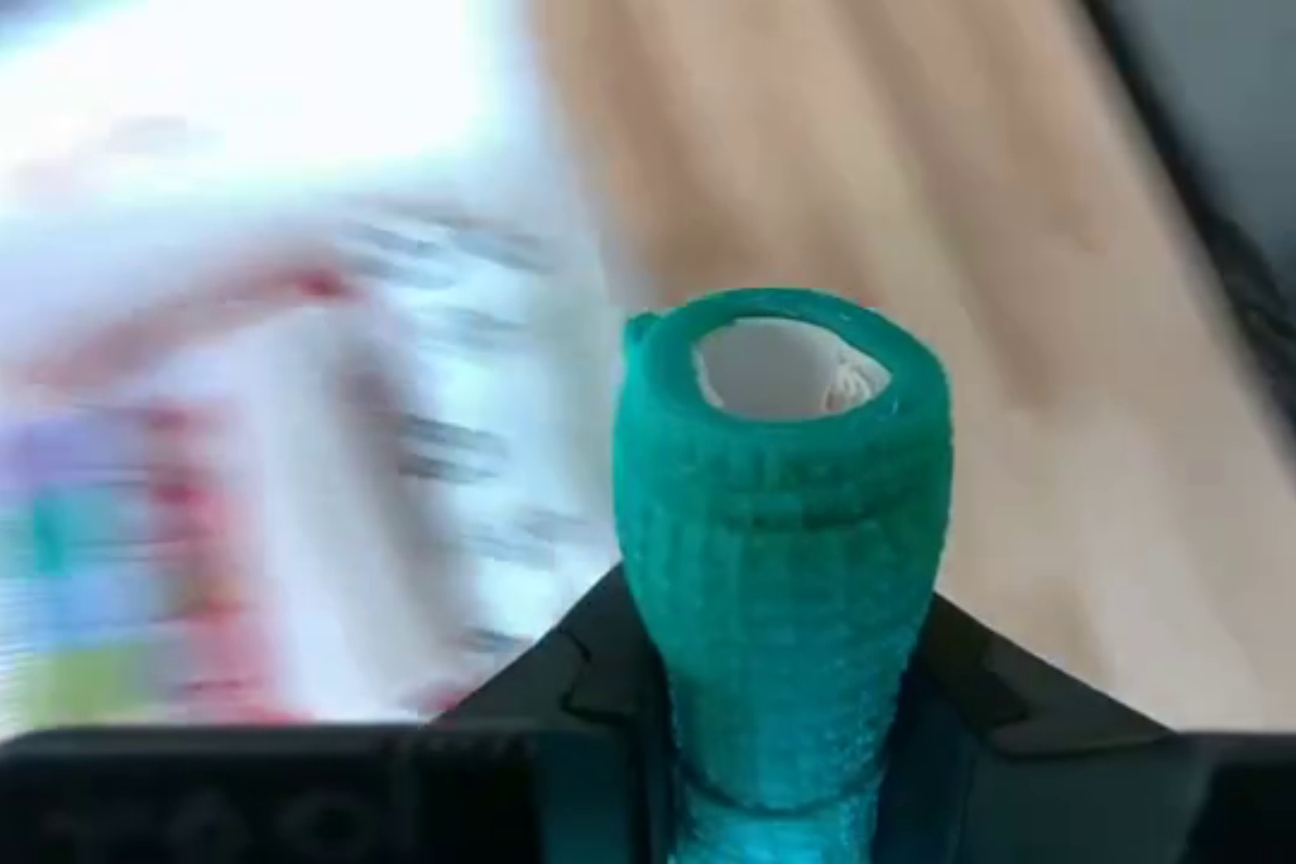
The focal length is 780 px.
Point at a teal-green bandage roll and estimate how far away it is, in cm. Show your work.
Position in the image: (769, 586)
Endpoints: (627, 574), (934, 574)
Size in the image = 934 - 627 = 307 px
Actual size ≈ 2.8 cm
Distance from the camera = focal length * actual size / size in the image = 780 * 2.8 / 307 = 7.1 cm
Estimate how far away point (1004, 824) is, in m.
0.057
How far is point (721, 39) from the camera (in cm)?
38.4
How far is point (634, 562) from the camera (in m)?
0.070
